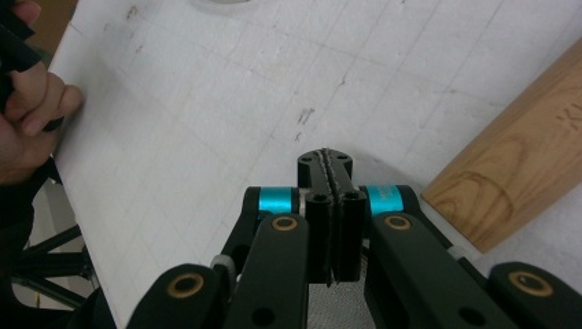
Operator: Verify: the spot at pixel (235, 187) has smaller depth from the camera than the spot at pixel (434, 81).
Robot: no
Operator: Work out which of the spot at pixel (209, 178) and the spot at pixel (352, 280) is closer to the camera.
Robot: the spot at pixel (352, 280)
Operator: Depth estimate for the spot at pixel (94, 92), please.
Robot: 28.4 cm
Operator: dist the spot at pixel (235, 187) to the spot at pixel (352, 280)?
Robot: 8.3 cm
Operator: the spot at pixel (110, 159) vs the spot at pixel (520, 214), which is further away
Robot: the spot at pixel (110, 159)
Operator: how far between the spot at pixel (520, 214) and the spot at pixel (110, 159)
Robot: 25.3 cm
